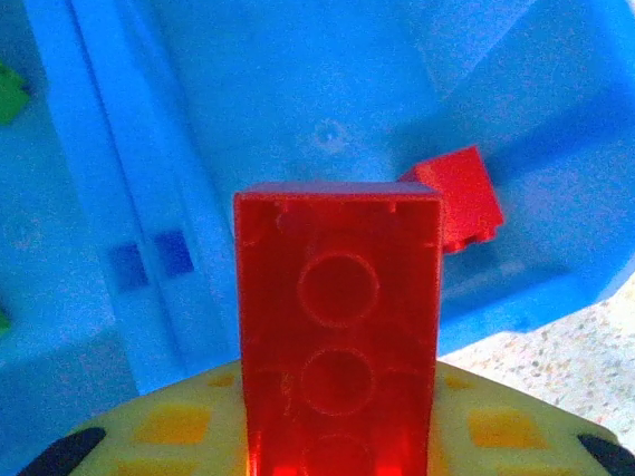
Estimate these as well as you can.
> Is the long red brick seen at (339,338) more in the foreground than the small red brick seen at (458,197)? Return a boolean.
True
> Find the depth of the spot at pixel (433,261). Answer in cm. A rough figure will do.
6 cm.
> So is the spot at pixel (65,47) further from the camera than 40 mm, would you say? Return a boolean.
True
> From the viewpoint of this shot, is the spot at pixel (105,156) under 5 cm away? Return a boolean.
False
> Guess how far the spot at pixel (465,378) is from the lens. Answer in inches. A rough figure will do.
3 in.
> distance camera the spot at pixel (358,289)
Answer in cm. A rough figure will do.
7 cm.
